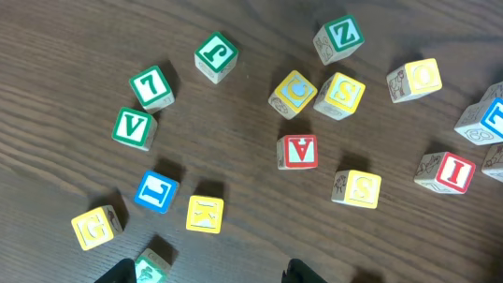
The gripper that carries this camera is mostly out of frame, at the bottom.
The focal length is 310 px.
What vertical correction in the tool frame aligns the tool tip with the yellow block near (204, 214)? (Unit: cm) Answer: down: 8.0 centimetres
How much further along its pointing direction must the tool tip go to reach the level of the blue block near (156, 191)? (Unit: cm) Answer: 16.0 centimetres
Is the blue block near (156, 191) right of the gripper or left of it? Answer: left
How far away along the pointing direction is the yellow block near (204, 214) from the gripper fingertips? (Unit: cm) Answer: 15.1 centimetres
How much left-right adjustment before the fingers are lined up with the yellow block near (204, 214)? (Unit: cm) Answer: left: 0.3 centimetres
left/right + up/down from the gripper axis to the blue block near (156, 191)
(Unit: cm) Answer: left: 4.5 centimetres / down: 6.3 centimetres
